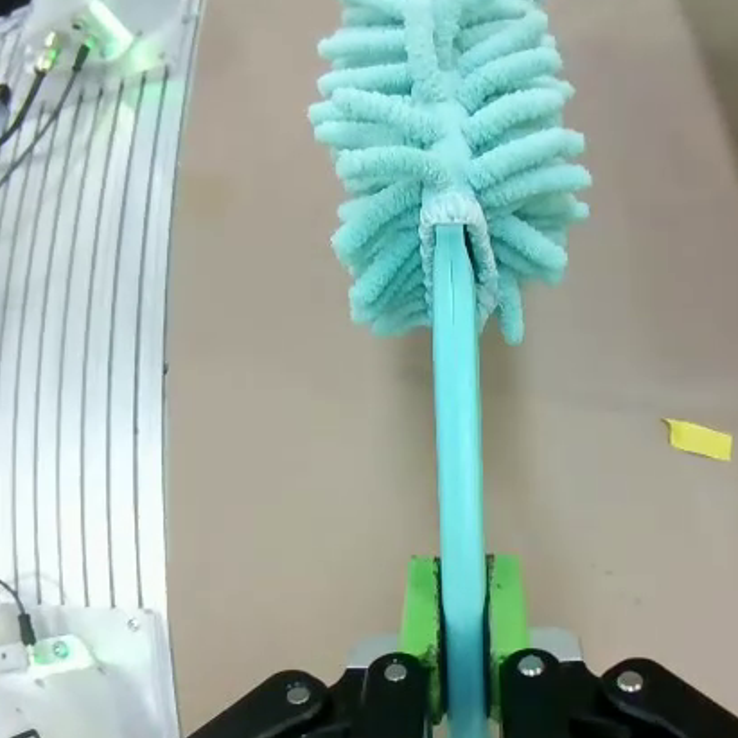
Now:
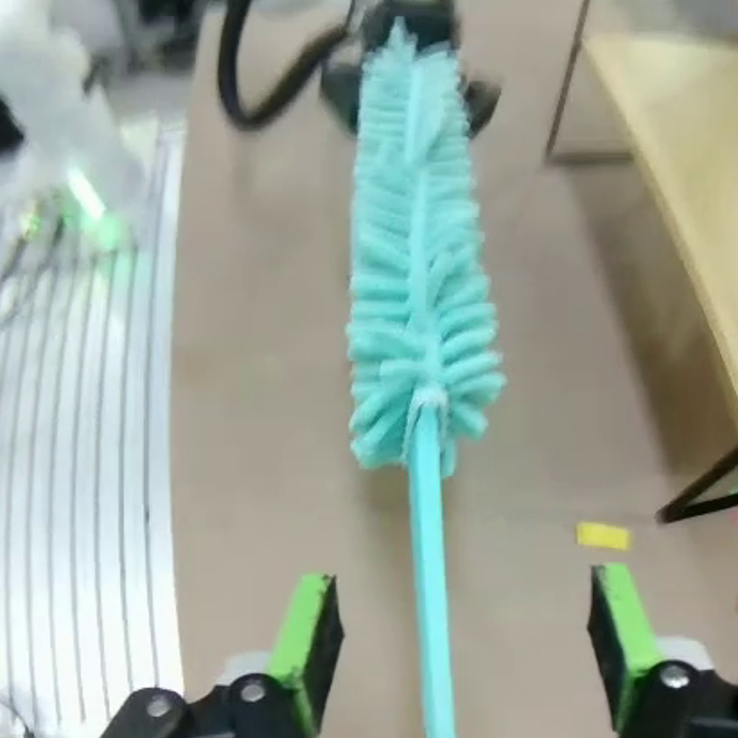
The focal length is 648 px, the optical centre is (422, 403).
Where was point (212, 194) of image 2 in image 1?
[242, 0]
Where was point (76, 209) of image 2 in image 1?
[102, 37]
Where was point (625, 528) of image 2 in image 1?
[728, 434]
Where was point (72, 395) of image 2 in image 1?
[90, 236]
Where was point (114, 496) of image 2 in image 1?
[128, 349]
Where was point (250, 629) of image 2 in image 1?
[250, 522]
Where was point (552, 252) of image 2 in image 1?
[659, 73]
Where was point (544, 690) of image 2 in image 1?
[603, 630]
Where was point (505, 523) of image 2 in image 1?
[577, 411]
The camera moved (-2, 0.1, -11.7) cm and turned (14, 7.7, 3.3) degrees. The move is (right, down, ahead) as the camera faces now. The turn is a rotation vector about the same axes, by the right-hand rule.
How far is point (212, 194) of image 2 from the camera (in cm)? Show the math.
Same point in image 1: (242, 0)
Lens distortion: too large to triangulate
Estimated depth ≈ 63.7 cm
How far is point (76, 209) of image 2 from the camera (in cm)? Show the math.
Same point in image 1: (102, 37)
Lens distortion: too large to triangulate
Estimated depth ≈ 74.5 cm
